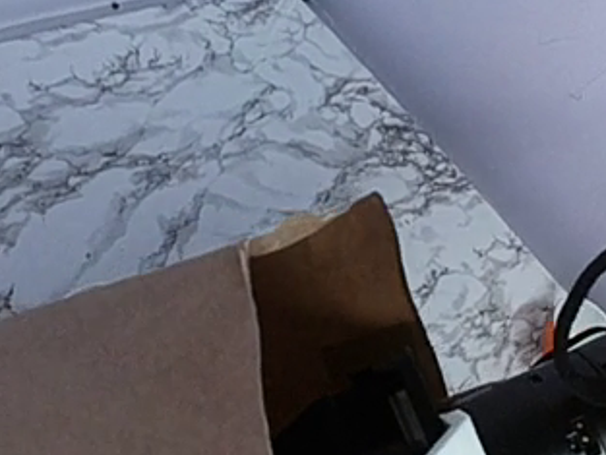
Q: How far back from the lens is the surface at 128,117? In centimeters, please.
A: The camera is 68.9 cm from the surface at 128,117.
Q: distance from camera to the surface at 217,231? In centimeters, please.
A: Approximately 65.6 cm.
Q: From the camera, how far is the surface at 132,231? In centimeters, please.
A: The camera is 61.4 cm from the surface at 132,231.
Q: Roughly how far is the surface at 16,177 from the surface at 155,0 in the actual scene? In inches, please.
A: Close to 13.7 in.
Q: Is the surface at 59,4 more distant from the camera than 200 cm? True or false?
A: false
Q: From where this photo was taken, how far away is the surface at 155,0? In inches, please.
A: I'd say 32.3 in.
